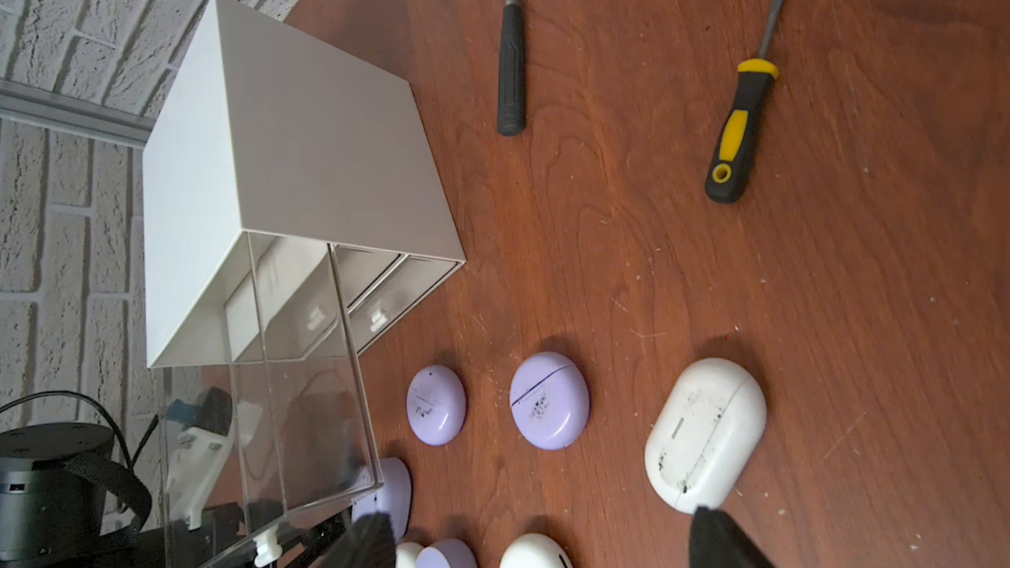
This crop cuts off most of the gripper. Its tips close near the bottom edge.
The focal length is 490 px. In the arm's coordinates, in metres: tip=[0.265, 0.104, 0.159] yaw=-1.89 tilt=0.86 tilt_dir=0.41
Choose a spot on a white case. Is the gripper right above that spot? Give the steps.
White case: pixel (703, 433)
Going straight down, the gripper lands at: (746, 436)
Offset right in the picture ≈ -0.016 m
Offset up in the picture ≈ 0.000 m
Picture right, in the arm's axes = (cos(yaw), sin(yaw)) = (cos(-1.89), sin(-1.89)) = (-0.314, -0.949)
Picture up, in the arm's axes = (-sin(yaw), cos(yaw)) = (0.949, -0.314)
Move = offset right · picture right + offset up · picture up = -0.016 · (-0.314, -0.949) + 0.000 · (0.949, -0.314) = (0.005, 0.015) m
Target = tip + move = (0.265, 0.104) + (0.005, 0.015) = (0.270, 0.119) m
Distance to move = √(0.005² + 0.015²) = 0.016 m
Lined up (within 0.02 m)? 0.016 < 0.02, so yes
